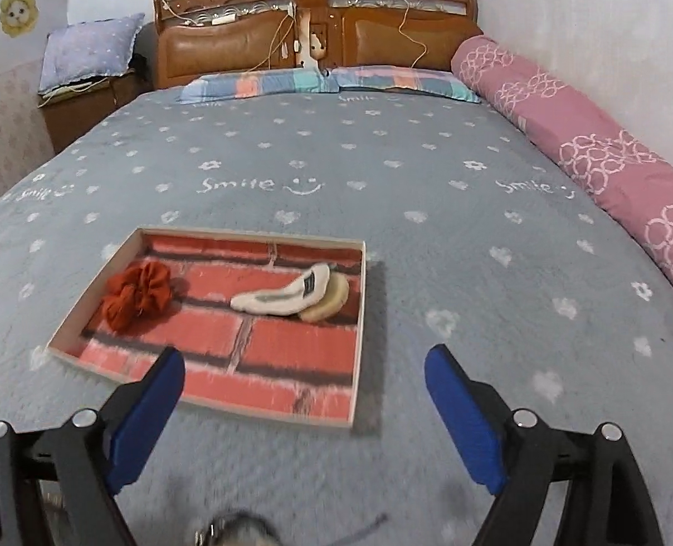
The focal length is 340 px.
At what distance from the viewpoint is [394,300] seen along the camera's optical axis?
394mm

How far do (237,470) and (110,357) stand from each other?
192 mm

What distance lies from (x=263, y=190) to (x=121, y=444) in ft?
1.872

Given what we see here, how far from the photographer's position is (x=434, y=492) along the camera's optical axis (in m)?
0.228

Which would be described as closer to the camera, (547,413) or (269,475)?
(269,475)

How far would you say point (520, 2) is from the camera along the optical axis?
38.15 inches

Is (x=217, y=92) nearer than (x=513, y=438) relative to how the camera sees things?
No

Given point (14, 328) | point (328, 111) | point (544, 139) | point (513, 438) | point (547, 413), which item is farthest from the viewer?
point (328, 111)

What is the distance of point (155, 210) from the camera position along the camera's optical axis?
546 millimetres

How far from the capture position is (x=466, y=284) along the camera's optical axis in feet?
1.350

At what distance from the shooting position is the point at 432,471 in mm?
243

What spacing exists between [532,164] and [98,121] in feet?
6.352

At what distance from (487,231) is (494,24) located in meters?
1.490

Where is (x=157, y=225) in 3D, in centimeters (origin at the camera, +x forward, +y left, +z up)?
(50.8, 29.3, 7.7)

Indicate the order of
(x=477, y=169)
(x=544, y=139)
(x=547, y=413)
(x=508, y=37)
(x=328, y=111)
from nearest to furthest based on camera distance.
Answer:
(x=547, y=413) < (x=477, y=169) < (x=544, y=139) < (x=328, y=111) < (x=508, y=37)

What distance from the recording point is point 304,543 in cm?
19.8

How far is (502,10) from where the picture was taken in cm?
112.8

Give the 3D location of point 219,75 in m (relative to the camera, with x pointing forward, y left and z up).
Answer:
(1.319, 0.522, 0.902)

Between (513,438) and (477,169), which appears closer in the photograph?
(513,438)

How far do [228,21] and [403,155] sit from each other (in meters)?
1.405

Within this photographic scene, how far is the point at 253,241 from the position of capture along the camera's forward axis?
0.439 m

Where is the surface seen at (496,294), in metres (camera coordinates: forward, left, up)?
(0.396, -0.200, -0.028)

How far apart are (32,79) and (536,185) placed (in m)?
2.370
